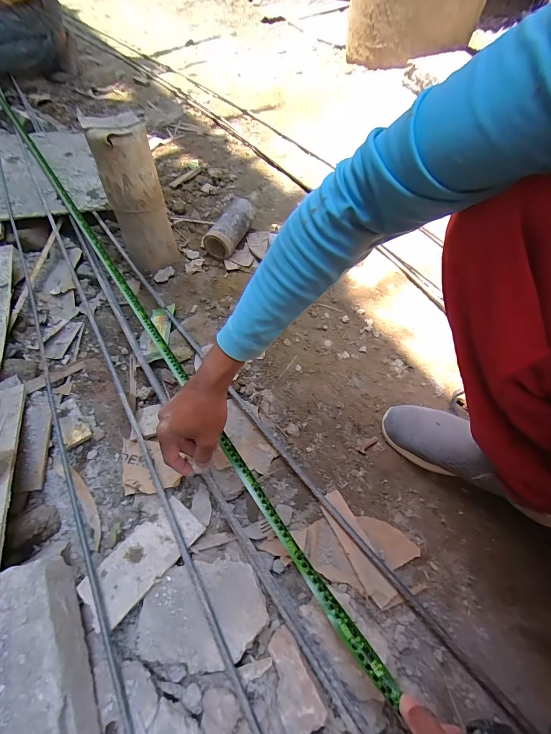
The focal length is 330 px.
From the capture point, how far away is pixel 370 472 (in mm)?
532

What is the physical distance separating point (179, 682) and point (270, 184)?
118.8cm

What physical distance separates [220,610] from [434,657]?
27.0cm

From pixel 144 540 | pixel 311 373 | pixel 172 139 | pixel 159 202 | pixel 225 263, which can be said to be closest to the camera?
pixel 144 540

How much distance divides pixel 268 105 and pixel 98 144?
1.16 metres

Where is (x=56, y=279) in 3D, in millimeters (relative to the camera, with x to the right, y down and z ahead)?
(-556, -221, 834)

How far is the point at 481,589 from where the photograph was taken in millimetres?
438

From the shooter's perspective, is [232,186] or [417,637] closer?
[417,637]

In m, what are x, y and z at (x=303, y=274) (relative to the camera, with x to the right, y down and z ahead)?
(0.028, -0.093, 0.332)

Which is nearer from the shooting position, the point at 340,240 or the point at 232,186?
the point at 340,240

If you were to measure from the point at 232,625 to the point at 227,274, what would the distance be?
707mm

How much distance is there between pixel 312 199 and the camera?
1.014ft

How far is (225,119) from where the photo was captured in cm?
143.0

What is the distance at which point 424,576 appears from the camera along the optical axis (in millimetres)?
450

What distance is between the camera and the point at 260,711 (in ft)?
1.21

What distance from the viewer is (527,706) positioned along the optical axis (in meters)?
0.38

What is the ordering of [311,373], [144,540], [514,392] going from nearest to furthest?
[514,392] < [144,540] < [311,373]

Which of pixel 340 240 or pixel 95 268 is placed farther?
pixel 95 268

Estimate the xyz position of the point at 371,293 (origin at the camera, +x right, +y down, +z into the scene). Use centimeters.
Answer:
(22.5, -17.3, 77.3)

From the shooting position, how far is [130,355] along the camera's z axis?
68.8 cm

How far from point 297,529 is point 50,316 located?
0.73 metres

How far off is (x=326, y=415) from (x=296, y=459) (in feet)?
0.33

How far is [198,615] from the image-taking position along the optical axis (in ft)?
1.35
